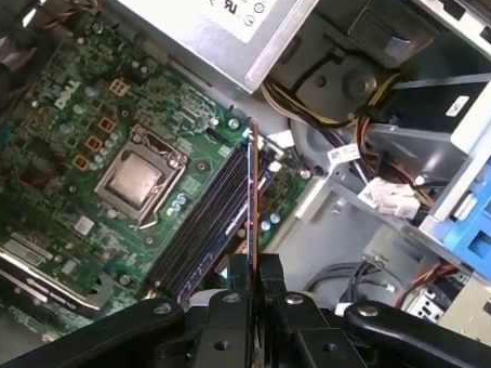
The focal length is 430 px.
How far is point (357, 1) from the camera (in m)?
0.254
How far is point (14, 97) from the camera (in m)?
0.285
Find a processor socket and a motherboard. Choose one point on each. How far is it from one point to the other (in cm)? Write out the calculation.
Processor socket: pixel (147, 167), depth ≈ 34.4 cm
Motherboard: pixel (104, 199), depth ≈ 34.6 cm
Gap in the image plane ≈ 4.4 cm
Depth gap = 34.6 - 34.4 = 0.2 cm
Total distance = √(gap in the image plane² + depth gap²) = √(4.4² + 0.2²) = 4.4 cm
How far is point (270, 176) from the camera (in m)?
0.336
